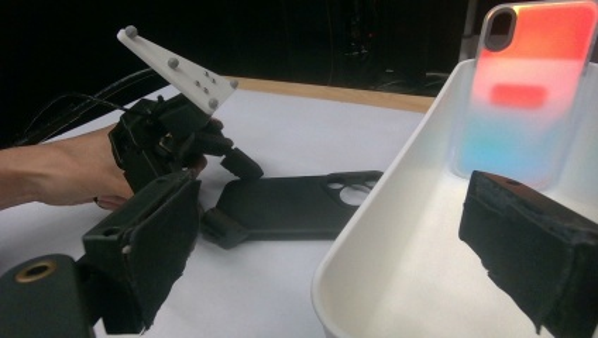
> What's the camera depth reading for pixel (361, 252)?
14.6 centimetres
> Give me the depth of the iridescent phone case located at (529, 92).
25.0 centimetres
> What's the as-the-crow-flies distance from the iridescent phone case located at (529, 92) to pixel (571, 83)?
2.6 centimetres
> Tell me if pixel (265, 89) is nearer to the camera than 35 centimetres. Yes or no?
no
